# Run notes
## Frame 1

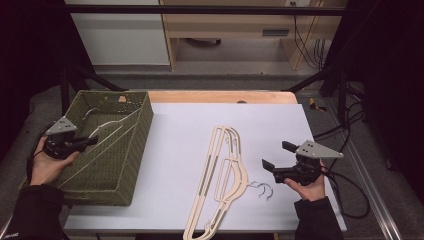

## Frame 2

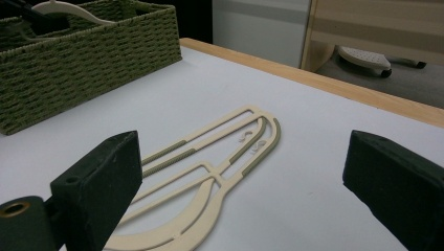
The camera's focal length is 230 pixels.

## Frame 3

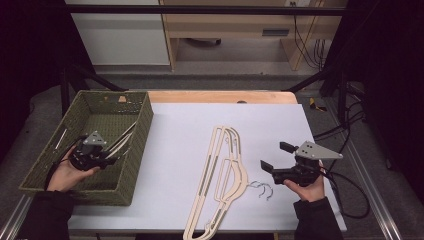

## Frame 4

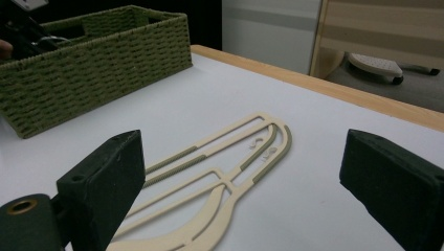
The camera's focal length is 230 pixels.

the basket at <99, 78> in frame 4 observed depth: 42.2 cm.
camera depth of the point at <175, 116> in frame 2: 38.3 cm.
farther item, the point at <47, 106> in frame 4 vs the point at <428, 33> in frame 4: The point at <428, 33> in frame 4.
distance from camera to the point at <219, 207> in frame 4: 25.7 cm.
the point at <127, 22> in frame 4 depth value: 65.8 cm.
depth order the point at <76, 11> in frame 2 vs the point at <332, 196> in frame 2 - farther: The point at <76, 11> in frame 2.
